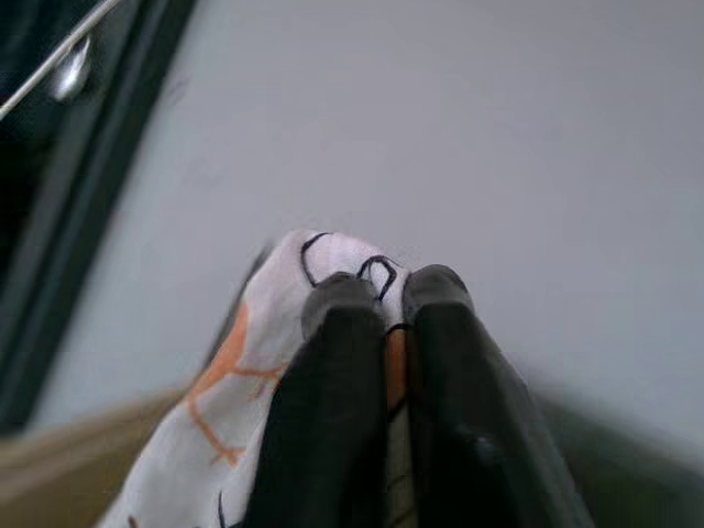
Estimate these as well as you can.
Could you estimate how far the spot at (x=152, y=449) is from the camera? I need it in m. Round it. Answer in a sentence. The camera sees the spot at (x=152, y=449) at a depth of 0.09 m.
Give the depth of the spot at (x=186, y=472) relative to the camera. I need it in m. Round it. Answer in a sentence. From the viewpoint of this photo, the spot at (x=186, y=472) is 0.09 m away.
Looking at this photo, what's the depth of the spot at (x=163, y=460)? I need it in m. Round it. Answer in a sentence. The distance from the camera to the spot at (x=163, y=460) is 0.09 m.
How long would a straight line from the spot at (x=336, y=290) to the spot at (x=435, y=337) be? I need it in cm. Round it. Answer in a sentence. The direct distance between the spot at (x=336, y=290) and the spot at (x=435, y=337) works out to 2 cm.
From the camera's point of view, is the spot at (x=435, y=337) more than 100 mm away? No
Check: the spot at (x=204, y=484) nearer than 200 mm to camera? Yes
